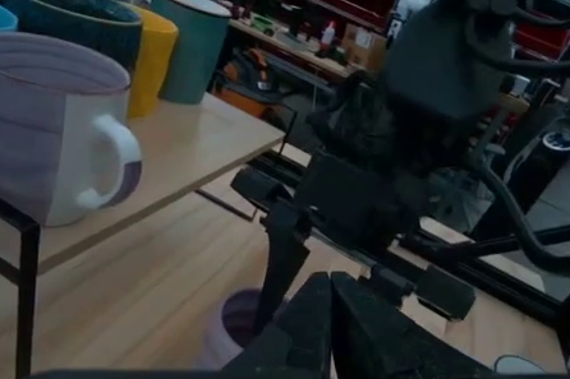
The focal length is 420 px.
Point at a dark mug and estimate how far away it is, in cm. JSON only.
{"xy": [73, 14], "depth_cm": 29.8}
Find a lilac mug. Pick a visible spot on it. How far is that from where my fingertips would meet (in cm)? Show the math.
Where the fingertips would meet: pixel (334, 294), depth ≈ 11.0 cm
Lilac mug: pixel (45, 96), depth ≈ 21.2 cm
Ahead = object depth - fingertip depth = 21.2 - 11.0 = 10.2 cm
Right of the fingertips ≈ -14.0 cm
Down from the fingertips ≈ -8.4 cm
Straight-line distance = √(ahead² + right² + down²) = √(10.2² + (-14.0)² + (-8.4)²) = 19.3 cm
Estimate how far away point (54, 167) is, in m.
0.239
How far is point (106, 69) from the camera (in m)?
0.275
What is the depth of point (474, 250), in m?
0.706
